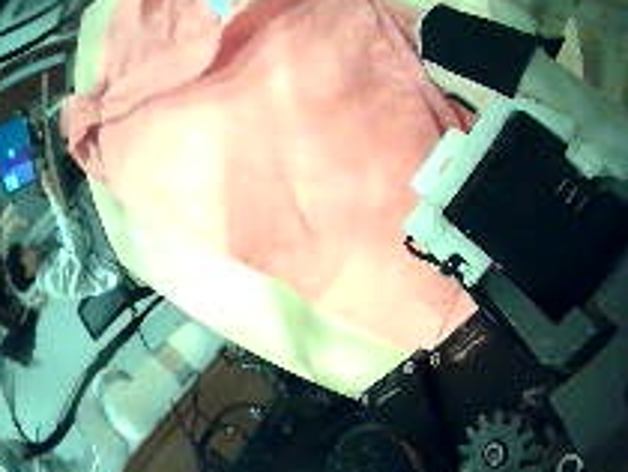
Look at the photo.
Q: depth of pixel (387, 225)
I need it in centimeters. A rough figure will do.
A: 14 cm.
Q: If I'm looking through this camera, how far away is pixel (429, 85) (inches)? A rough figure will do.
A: 4 in.
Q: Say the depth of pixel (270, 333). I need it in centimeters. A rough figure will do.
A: 29 cm.
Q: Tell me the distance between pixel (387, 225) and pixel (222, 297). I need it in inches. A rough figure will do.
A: 10 in.
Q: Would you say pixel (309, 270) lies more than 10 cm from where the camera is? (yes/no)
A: Yes.
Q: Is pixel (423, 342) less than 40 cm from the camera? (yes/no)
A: Yes.
